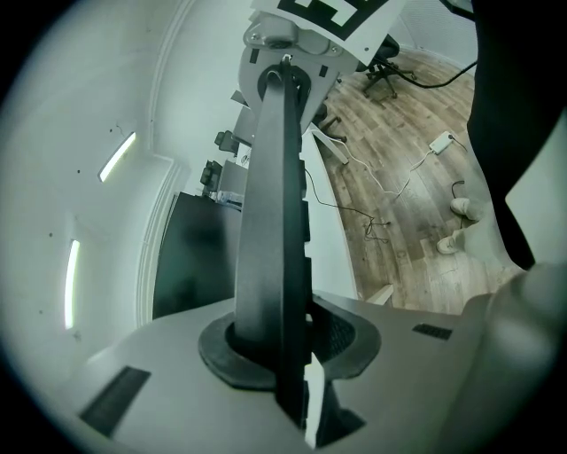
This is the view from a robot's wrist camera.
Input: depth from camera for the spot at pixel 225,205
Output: About 71.7 cm.
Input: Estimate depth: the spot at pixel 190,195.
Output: About 58.6 cm.
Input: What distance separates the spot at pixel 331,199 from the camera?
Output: About 43.4 cm.
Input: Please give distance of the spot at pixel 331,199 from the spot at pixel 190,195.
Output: About 64.7 cm.
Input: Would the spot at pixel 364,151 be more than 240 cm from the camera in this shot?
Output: No.
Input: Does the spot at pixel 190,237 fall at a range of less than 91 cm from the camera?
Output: Yes.
